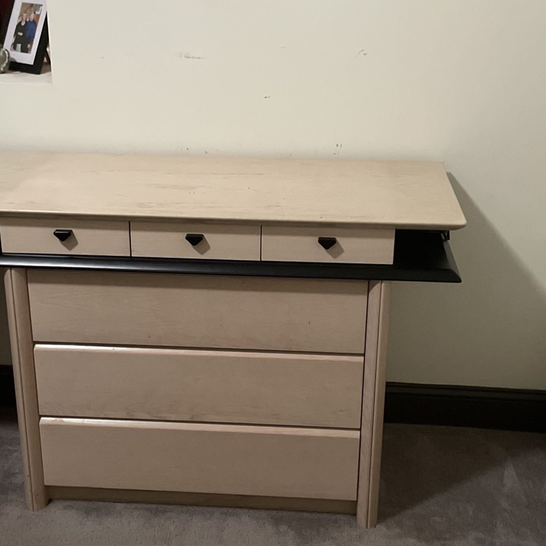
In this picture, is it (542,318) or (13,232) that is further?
(542,318)

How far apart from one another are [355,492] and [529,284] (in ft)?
2.54

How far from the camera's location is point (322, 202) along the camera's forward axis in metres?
1.76

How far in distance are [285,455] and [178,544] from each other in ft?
1.07

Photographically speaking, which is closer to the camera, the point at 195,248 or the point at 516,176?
the point at 195,248

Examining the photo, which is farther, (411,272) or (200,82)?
(200,82)

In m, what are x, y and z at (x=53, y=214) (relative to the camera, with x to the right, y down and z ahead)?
(-0.45, -0.12, 1.67)

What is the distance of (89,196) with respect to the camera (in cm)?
177

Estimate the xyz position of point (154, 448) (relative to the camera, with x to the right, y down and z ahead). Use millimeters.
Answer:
(-281, 416, 1909)

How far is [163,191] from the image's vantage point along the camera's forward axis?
71.5 inches

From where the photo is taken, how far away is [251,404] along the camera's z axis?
186 centimetres

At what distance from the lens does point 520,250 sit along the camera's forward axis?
222cm

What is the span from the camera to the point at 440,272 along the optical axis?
1.70 m

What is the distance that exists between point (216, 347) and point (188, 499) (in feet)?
1.45

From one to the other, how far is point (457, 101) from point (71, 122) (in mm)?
1008

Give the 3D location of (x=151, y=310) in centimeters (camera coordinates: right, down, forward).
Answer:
(-27, 8, 179)

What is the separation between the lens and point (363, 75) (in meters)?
2.08

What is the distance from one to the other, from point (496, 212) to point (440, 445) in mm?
670

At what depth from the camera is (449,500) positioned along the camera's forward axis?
2.07m

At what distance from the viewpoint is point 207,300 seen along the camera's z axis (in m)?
1.77

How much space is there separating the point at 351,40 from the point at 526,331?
37.0 inches
